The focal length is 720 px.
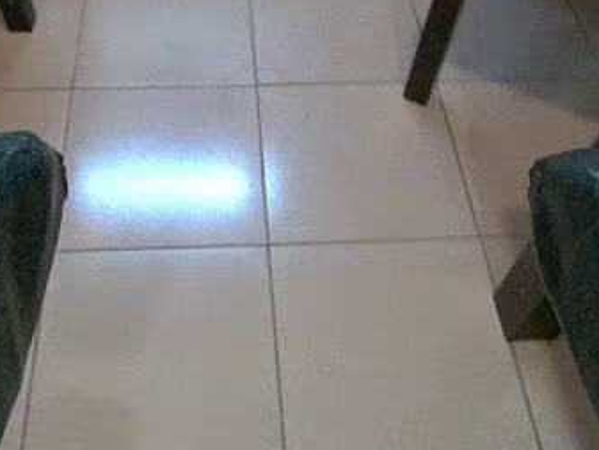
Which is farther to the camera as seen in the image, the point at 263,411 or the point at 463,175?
the point at 463,175

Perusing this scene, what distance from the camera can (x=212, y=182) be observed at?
37.65 inches

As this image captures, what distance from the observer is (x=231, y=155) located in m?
0.979

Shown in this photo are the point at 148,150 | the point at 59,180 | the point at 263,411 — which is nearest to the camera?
the point at 59,180

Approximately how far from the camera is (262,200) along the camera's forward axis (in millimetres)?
948

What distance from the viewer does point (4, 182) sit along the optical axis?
0.257 feet

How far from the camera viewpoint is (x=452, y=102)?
105.2cm

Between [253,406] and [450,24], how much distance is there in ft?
1.740

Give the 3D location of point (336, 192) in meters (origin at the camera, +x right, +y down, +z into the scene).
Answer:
(0.049, -0.044, 0.959)

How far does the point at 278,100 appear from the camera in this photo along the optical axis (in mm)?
1034

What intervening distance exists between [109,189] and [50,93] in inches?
7.74

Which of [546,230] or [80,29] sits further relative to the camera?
[80,29]

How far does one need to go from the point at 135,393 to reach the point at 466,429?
0.362 m

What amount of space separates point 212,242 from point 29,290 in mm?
829

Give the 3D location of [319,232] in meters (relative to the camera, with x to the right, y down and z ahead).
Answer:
(0.024, 0.007, 0.929)

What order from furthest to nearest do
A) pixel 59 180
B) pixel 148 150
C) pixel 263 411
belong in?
pixel 148 150
pixel 263 411
pixel 59 180

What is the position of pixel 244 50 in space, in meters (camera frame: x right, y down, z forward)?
(-0.084, -0.268, 1.084)

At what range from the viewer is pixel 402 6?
45.50 inches

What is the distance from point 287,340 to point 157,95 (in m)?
0.411

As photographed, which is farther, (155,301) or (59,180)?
(155,301)

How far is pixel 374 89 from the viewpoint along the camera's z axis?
105.6 centimetres

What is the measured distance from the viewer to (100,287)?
2.875 ft

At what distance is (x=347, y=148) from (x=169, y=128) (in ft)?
0.819
